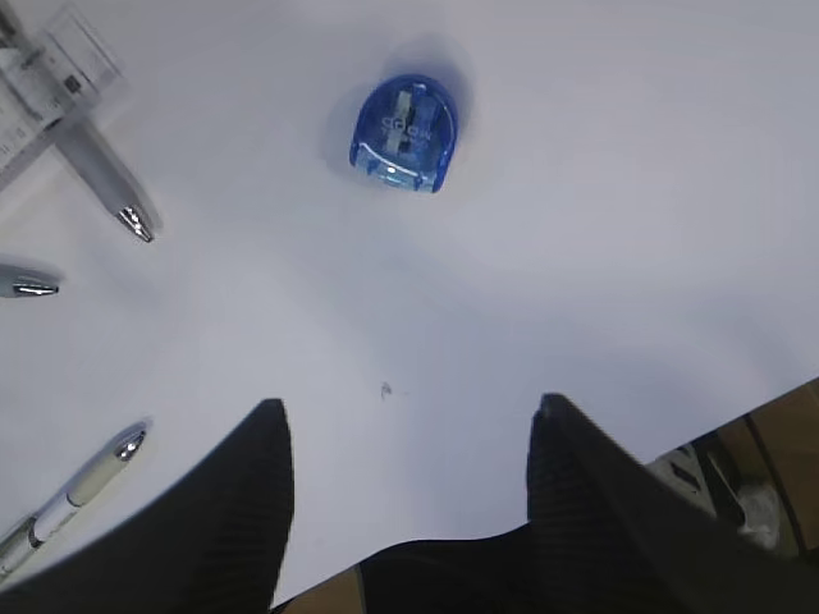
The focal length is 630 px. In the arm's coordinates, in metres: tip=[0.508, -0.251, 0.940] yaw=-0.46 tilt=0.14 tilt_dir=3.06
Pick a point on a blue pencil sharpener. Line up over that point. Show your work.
Blue pencil sharpener: at (406, 132)
Spot straight below the gripper: (444, 184)
Error right in the picture: about -0.014 m
Error up in the picture: about 0.023 m
Picture right, in the arm's axes = (cos(yaw), sin(yaw)) = (cos(-0.46), sin(-0.46)) = (0.896, -0.444)
Picture up, in the arm's axes = (-sin(yaw), cos(yaw)) = (0.444, 0.896)
Move = error right * picture right + error up * picture up = -0.014 * (0.896, -0.444) + 0.023 * (0.444, 0.896) = (-0.002, 0.027) m
New position = tip + move = (0.508, -0.251) + (-0.002, 0.027) = (0.506, -0.224) m
Distance to move = sqrt((-0.002)^2 + 0.027^2) = 0.027 m
Lined up to begin with (within 0.02 m)? 0.027 >= 0.02, so no
